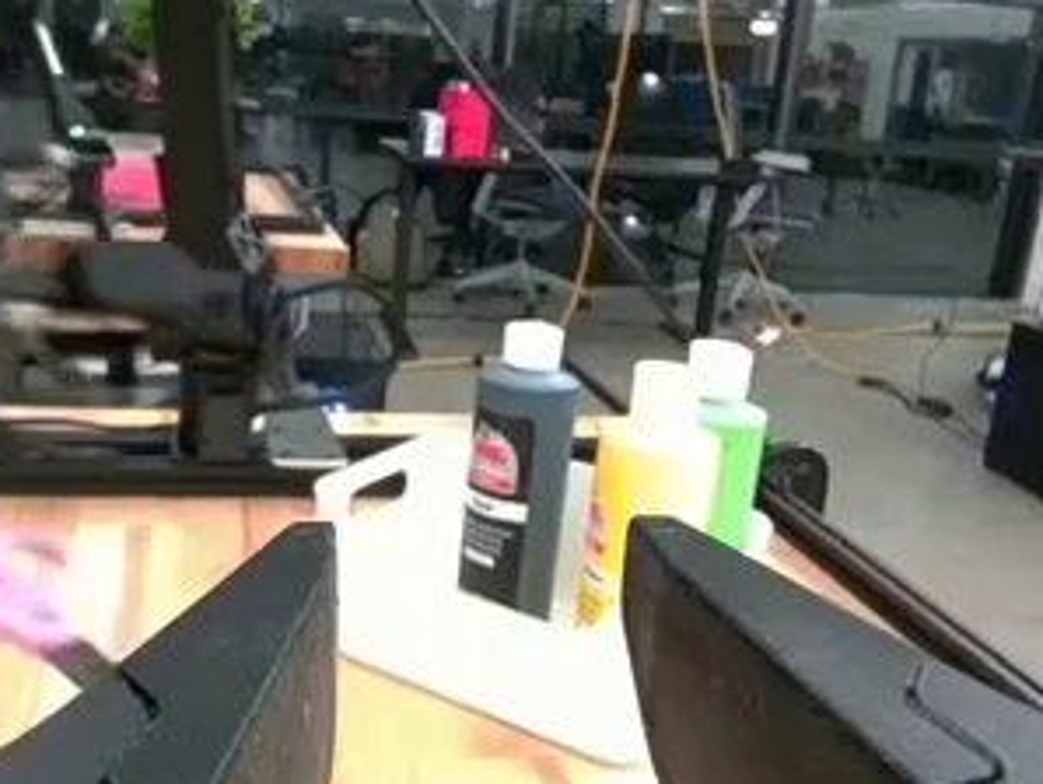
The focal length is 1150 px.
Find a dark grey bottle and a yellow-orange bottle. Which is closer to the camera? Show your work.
Dark grey bottle: pixel (530, 393), depth: about 53.6 cm
Yellow-orange bottle: pixel (656, 449), depth: about 45.3 cm
Compare the depths: 45.3 < 53.6
Closer: yellow-orange bottle
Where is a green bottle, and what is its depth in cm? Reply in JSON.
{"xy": [733, 414], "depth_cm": 50.8}
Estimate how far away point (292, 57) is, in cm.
437.1
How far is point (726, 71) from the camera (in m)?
4.730
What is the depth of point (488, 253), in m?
4.793
